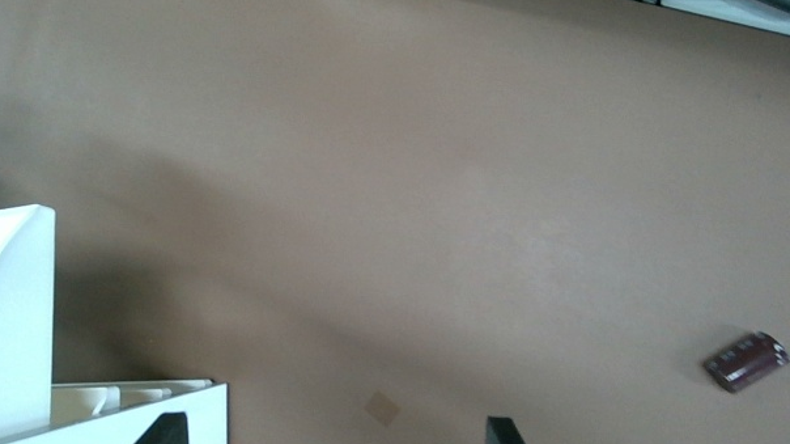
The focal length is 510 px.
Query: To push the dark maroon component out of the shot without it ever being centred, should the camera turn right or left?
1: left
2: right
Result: 1
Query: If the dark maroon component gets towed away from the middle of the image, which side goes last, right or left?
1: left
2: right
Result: 1
